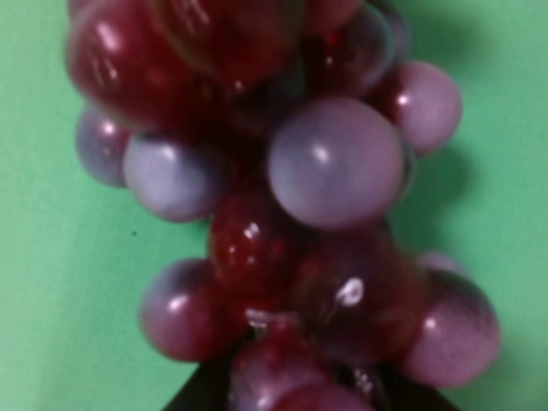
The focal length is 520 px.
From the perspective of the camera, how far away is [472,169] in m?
0.148

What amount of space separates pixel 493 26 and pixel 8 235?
145mm

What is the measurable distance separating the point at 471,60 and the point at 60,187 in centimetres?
11.9

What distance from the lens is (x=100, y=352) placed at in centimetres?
13.7

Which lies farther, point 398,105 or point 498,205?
point 498,205

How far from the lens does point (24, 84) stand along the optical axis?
0.462 ft

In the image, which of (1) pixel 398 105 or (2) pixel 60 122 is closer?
(1) pixel 398 105

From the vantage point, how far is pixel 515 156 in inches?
5.82

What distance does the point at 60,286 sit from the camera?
0.138 metres

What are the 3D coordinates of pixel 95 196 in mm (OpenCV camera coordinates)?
(-48, -3, 139)

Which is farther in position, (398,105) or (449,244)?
(449,244)

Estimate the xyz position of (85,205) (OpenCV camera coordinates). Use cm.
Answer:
(-5.0, -0.1, 13.9)

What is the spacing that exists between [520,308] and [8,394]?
0.138 m

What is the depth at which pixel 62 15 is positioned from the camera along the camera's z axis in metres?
0.142

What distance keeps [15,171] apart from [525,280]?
0.141 m

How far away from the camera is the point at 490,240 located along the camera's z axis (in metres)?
0.147

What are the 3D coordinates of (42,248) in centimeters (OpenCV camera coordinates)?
(-6.1, 1.1, 13.8)

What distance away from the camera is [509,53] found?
0.149 meters

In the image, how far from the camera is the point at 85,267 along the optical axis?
0.453 ft

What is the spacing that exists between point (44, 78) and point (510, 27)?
13.0cm
